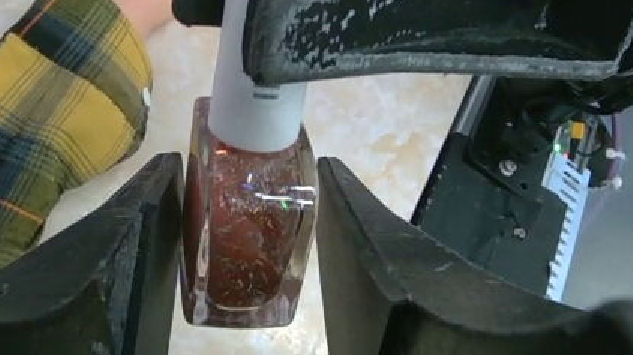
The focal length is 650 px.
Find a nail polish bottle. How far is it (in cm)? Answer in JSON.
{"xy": [254, 171], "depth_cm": 10.7}
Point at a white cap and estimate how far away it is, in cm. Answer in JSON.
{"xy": [258, 111], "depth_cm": 10.4}
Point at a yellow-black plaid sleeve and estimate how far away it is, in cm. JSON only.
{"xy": [45, 123], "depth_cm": 35.4}
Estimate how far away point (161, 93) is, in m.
0.45
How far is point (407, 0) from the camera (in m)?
0.10
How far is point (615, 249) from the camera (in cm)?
53.9
